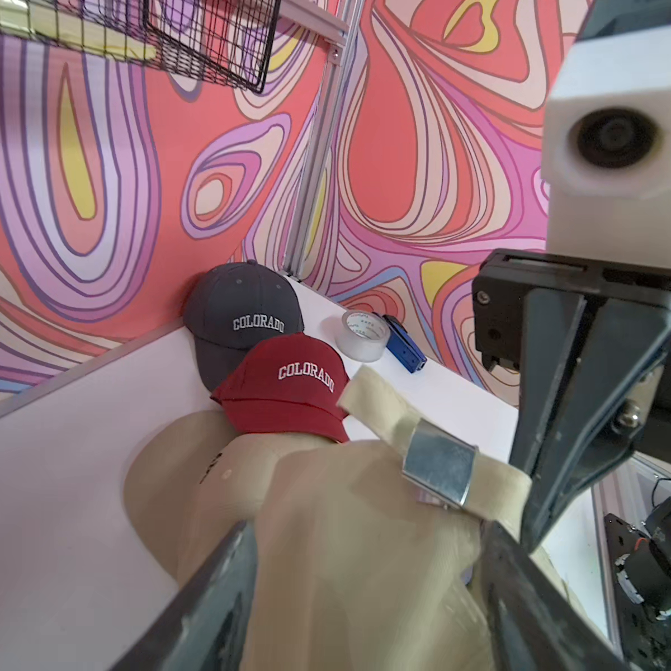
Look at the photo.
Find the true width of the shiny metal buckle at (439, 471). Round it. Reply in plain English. 2 cm wide.
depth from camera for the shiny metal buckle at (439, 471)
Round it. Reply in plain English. Somewhere near 11 cm.
